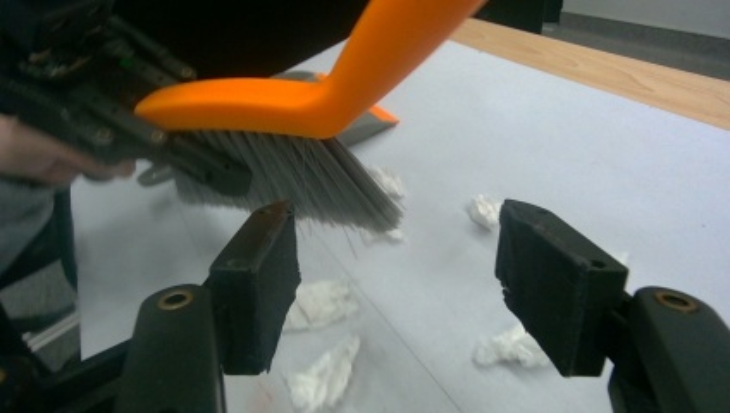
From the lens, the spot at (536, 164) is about 31cm away.
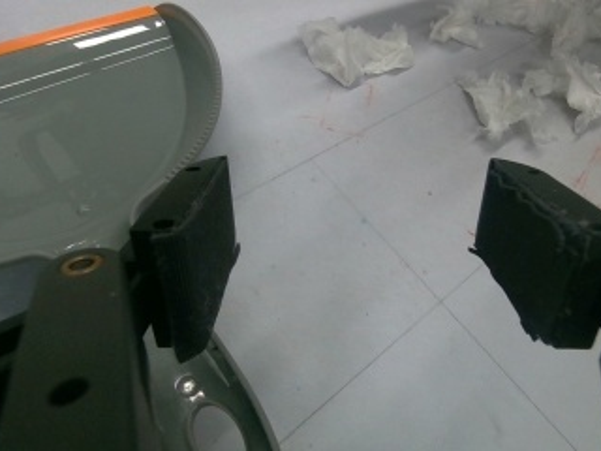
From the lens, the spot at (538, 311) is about 8cm away.
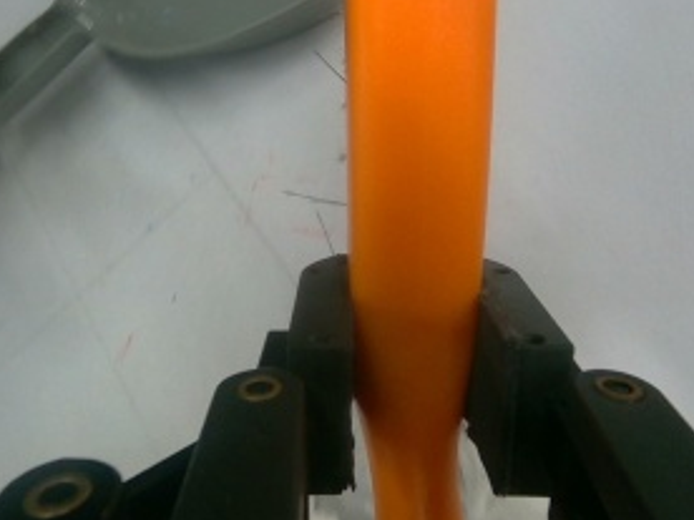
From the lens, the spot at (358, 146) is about 9cm away.
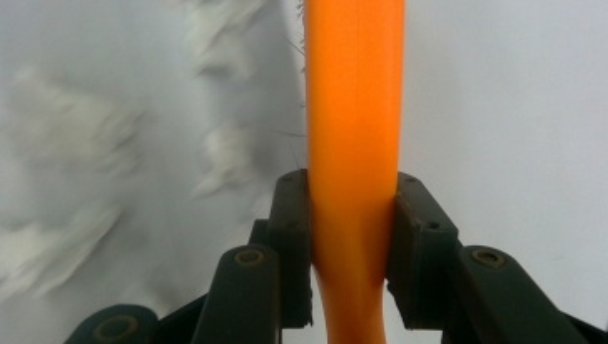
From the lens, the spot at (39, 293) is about 16cm away.
